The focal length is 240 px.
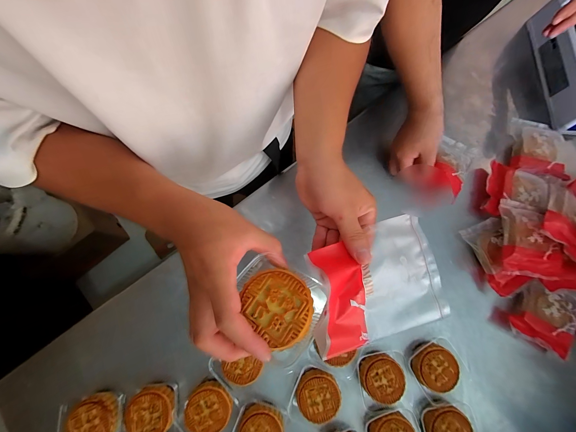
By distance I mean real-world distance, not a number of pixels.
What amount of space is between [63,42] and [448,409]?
1.982 ft

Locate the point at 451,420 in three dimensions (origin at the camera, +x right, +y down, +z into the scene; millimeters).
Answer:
(250, 312, 372)

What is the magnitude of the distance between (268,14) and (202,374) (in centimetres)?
48.2

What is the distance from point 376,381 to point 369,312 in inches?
9.00

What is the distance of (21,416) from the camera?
0.391 m

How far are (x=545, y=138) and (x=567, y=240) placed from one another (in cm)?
20.2

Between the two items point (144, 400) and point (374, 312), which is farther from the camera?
point (144, 400)

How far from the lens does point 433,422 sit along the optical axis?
0.375 meters

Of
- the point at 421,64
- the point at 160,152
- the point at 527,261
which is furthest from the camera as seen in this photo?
the point at 527,261

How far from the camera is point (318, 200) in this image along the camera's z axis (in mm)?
244

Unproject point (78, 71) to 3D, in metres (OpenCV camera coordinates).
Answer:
(-0.137, -0.094, 0.160)

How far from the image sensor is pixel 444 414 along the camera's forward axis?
14.79 inches

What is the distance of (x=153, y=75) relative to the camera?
0.624ft

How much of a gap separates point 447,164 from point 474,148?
3.70 inches

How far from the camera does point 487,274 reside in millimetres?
431

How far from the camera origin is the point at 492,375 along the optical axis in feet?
1.348

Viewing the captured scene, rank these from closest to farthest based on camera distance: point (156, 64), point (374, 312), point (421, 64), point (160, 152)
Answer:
point (156, 64) < point (374, 312) < point (160, 152) < point (421, 64)

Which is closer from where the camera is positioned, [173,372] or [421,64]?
[421,64]

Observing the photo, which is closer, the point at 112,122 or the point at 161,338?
the point at 112,122

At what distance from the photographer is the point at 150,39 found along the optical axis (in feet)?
0.556

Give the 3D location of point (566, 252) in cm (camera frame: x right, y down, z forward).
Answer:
(45.3, 5.9, 39.7)

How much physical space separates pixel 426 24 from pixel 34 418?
824 millimetres

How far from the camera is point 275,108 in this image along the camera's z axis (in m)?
0.302
